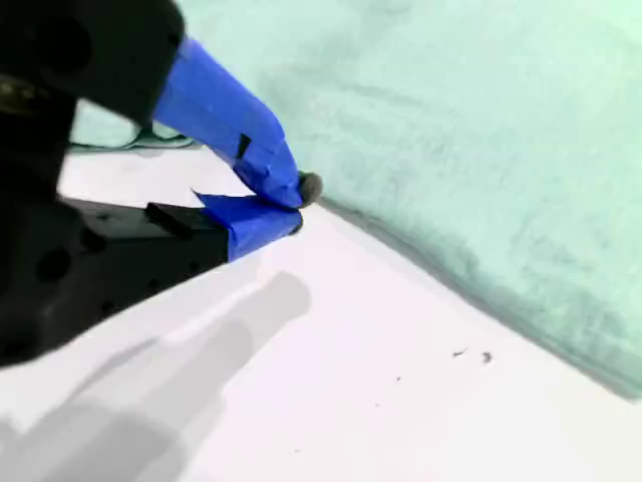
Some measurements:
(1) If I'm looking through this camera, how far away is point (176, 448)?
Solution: ~8.0 centimeters.
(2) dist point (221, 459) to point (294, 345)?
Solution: ~2.6 centimeters.
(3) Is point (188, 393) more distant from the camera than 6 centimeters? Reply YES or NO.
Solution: YES.
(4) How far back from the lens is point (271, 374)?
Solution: ~8.5 centimeters.
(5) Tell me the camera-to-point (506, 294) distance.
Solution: ~8.2 centimeters.
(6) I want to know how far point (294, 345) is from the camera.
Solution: ~8.7 centimeters.
